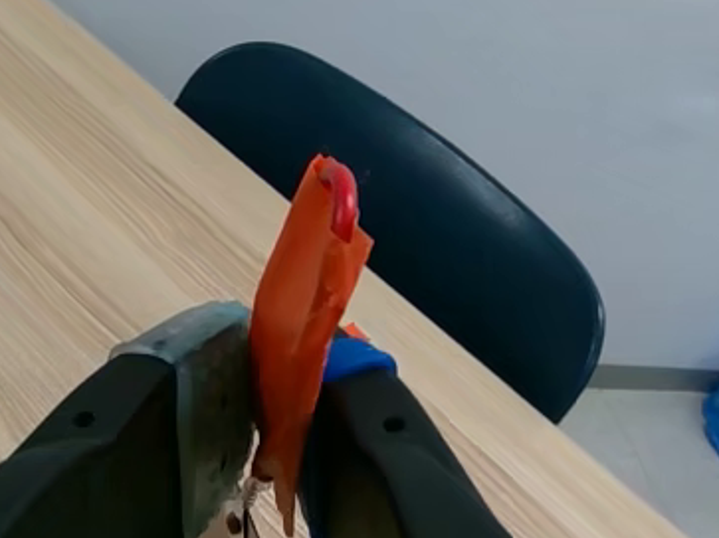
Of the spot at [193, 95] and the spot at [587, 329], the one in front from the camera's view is the spot at [587, 329].
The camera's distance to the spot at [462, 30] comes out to 106.8 cm.
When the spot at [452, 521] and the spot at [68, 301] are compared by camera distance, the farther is the spot at [68, 301].
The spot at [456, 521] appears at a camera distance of 7.2 cm.
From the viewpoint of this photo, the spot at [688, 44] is 118.3 cm away.
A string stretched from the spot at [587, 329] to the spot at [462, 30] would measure 60.3 cm.
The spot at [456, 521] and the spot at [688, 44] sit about 126.2 cm from each other.
